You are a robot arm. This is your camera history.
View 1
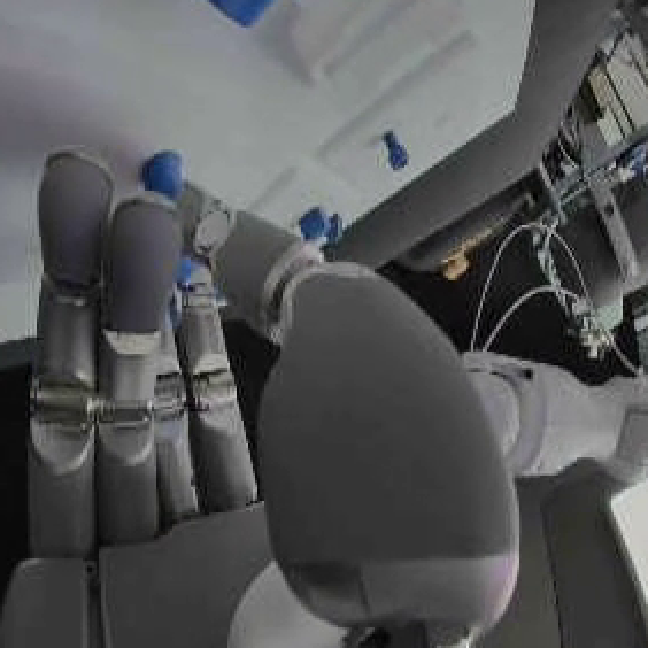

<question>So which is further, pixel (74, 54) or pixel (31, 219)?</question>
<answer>pixel (31, 219)</answer>
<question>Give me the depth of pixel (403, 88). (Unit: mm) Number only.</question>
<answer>159</answer>
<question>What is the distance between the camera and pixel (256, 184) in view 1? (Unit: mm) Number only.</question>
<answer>185</answer>
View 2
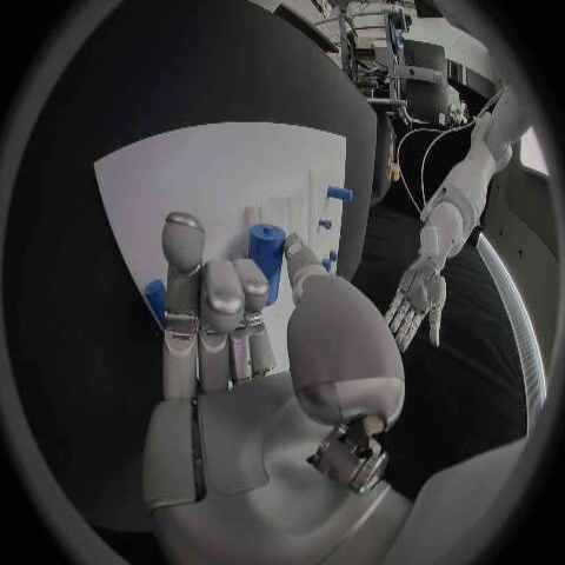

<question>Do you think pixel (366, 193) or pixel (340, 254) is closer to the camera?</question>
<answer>pixel (340, 254)</answer>
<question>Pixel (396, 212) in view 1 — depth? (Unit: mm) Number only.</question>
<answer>402</answer>
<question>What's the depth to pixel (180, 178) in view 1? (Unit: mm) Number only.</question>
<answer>109</answer>
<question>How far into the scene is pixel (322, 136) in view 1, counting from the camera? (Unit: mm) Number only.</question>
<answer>173</answer>
